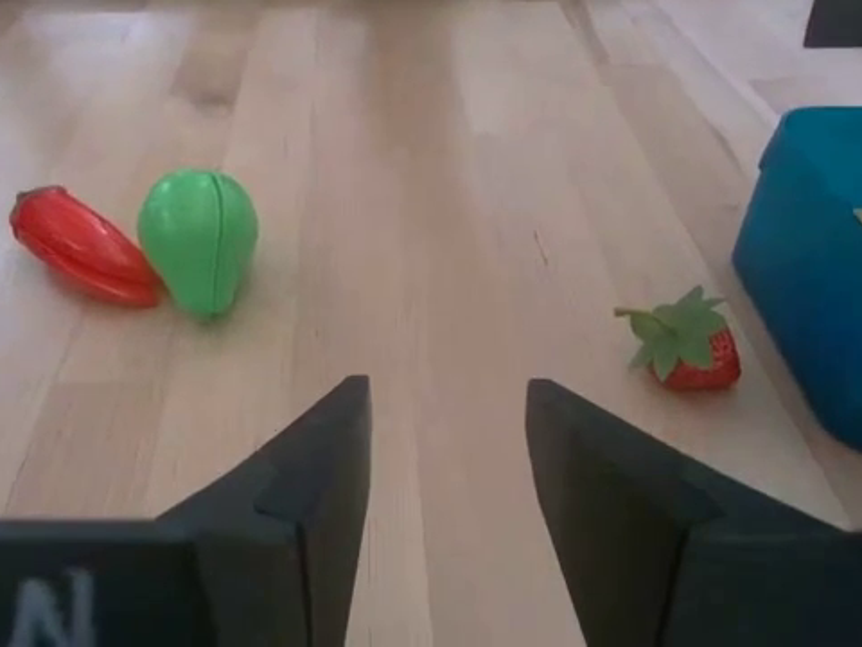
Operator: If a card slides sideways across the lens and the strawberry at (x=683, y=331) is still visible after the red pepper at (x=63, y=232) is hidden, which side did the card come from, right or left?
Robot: Left
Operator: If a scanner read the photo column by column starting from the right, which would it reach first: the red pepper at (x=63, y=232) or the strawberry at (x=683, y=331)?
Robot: The strawberry
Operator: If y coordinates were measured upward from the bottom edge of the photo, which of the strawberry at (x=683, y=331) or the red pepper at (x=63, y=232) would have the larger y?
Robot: The red pepper
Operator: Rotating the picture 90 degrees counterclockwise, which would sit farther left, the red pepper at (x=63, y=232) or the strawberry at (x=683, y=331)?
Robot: The red pepper
